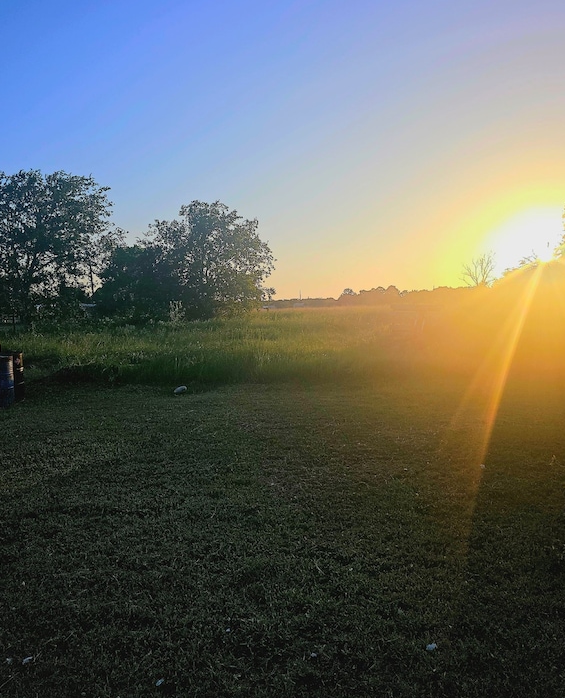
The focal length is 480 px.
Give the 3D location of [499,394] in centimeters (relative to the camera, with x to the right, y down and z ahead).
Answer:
(284, 60, 628)

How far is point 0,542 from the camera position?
8.94 feet

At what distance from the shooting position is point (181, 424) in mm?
5128

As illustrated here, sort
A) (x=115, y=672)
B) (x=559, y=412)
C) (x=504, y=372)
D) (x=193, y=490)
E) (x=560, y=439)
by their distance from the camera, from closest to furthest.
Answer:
(x=115, y=672)
(x=193, y=490)
(x=560, y=439)
(x=559, y=412)
(x=504, y=372)

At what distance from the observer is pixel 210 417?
17.7 ft

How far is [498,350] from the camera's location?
894 centimetres

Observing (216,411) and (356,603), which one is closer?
(356,603)

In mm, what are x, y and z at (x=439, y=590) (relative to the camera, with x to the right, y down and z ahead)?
(710, 1092, 2178)

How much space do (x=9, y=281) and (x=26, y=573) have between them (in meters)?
20.3

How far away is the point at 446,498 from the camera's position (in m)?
3.16

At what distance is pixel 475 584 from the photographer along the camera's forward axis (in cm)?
222

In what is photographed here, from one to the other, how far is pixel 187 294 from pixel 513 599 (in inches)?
929

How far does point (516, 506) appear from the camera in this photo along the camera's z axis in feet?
9.90

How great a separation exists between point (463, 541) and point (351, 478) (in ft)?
3.42

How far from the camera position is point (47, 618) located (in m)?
2.07

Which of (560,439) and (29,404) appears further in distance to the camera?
(29,404)

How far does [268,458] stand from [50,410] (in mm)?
3467

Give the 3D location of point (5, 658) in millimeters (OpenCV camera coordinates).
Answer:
(-1056, 1180, 1859)

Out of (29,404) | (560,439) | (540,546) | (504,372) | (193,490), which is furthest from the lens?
(504,372)

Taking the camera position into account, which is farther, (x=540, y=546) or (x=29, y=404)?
(x=29, y=404)

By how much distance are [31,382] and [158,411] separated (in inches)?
123

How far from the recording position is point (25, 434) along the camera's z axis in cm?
490

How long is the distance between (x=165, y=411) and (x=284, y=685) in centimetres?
440
